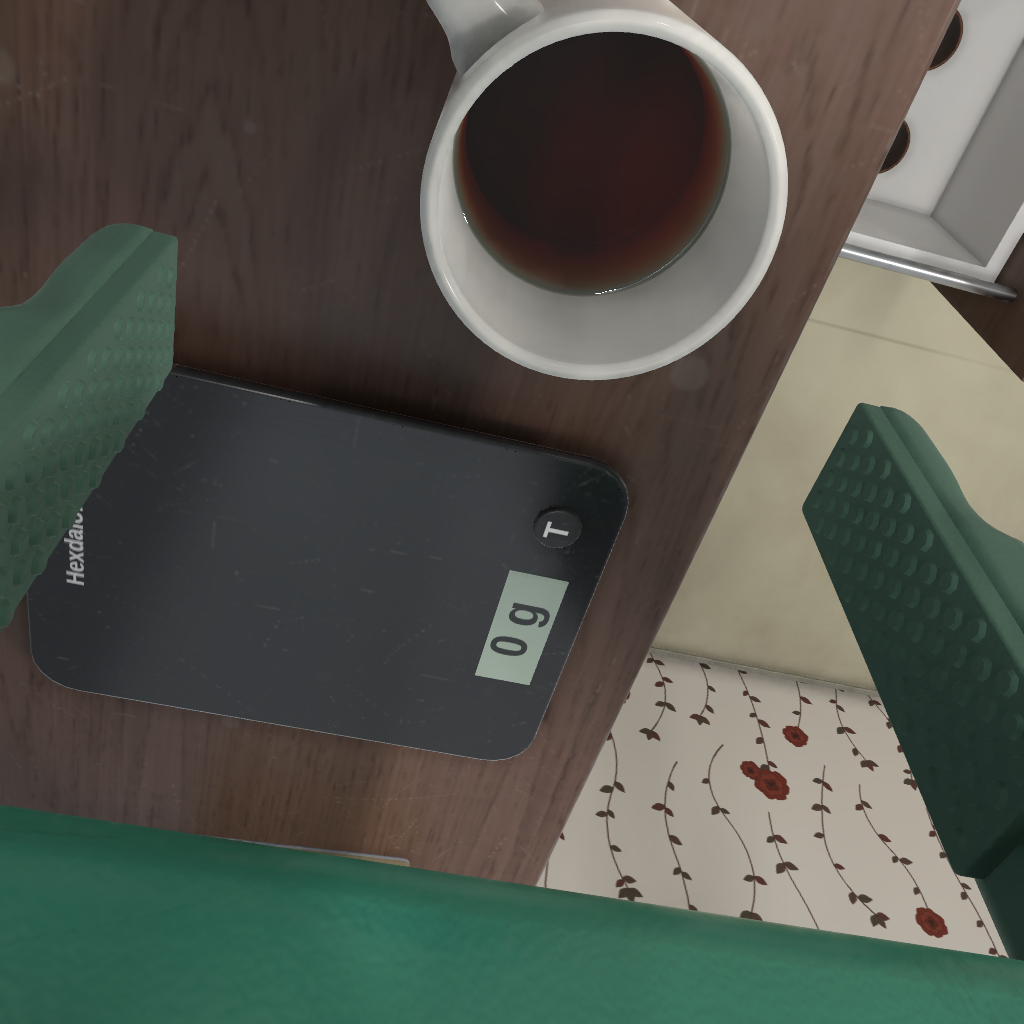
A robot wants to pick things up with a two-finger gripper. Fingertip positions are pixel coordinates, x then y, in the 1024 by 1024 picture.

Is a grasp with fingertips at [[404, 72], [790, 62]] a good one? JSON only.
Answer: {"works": true}

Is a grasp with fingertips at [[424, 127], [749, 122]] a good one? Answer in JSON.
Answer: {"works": true}

